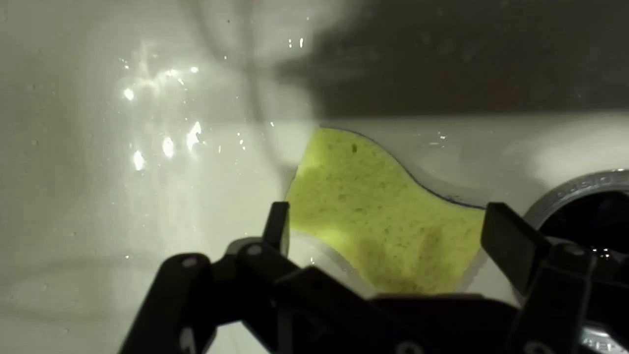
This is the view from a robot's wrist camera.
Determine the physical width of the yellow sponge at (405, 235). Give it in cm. 7.0
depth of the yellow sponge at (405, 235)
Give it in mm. 227
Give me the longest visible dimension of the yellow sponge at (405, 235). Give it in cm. 12.1
